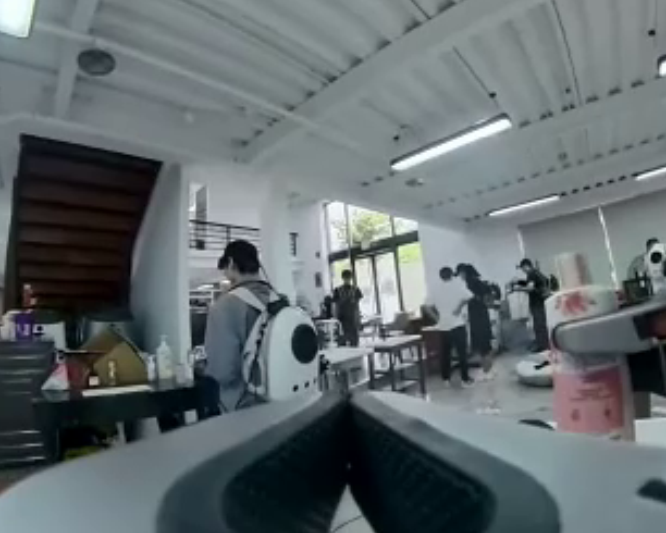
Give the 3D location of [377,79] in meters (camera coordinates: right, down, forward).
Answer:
(0.290, -1.236, 1.949)

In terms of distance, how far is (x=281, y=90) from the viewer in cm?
227.2

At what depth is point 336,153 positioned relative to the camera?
3.386 m

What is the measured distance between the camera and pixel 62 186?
250.7 centimetres

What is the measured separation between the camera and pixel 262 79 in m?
2.120

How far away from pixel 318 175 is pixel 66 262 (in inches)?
117.37

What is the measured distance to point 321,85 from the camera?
2272 millimetres

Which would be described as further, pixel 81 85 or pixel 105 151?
pixel 105 151

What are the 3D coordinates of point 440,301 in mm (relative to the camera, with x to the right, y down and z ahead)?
(1497, 501, 4443)

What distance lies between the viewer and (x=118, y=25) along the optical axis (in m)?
1.409

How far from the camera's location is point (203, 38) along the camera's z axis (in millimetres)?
1653

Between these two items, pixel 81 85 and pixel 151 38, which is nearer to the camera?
pixel 151 38

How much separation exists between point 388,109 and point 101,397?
2.976m

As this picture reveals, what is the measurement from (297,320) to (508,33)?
7.474 feet

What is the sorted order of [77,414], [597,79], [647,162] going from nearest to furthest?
[77,414] < [597,79] < [647,162]

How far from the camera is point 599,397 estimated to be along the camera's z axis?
0.646 ft

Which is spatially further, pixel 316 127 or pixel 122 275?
pixel 122 275

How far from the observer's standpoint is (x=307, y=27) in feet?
5.500

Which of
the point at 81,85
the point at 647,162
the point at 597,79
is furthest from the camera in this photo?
the point at 647,162

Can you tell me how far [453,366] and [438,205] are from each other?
2371 millimetres

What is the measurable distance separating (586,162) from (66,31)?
17.082ft

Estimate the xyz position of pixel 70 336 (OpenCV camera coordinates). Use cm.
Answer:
(-261.5, 74.0, 280.7)

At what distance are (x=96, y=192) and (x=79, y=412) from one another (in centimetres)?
213.6
